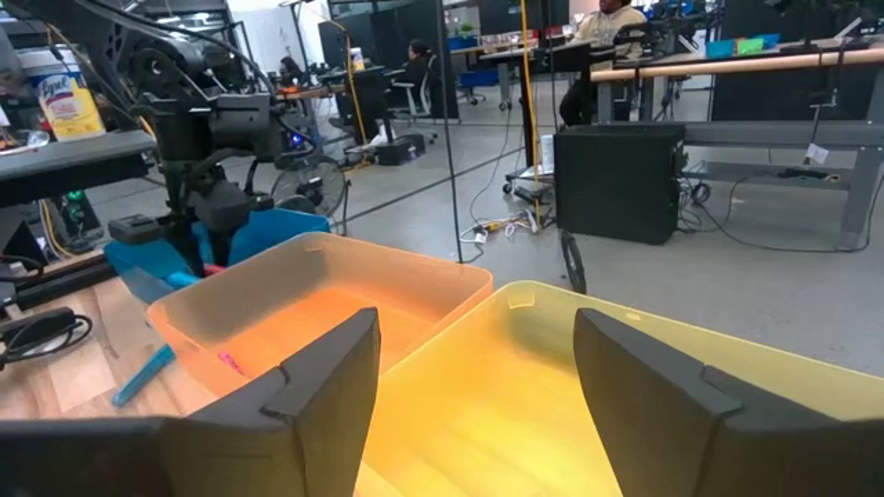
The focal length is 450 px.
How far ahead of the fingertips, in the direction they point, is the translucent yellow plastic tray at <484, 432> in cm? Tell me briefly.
13.8cm from the fingertips.
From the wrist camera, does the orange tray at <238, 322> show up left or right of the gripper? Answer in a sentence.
Pretty sure it's left.
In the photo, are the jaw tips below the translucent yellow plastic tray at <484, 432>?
No.
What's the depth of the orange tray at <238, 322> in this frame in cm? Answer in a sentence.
The camera is 45.4cm from the orange tray at <238, 322>.
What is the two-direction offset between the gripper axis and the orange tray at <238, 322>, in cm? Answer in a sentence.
To line the gripper up with the orange tray at <238, 322> in its own frame, it should move 21.4cm left and 17.1cm down.
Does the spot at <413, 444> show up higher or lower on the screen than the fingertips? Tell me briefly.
The spot at <413, 444> is lower in the picture.
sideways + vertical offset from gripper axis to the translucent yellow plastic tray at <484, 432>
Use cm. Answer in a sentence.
The sideways and vertical offset from the gripper's axis to the translucent yellow plastic tray at <484, 432> is 2.0cm right and 16.0cm down.
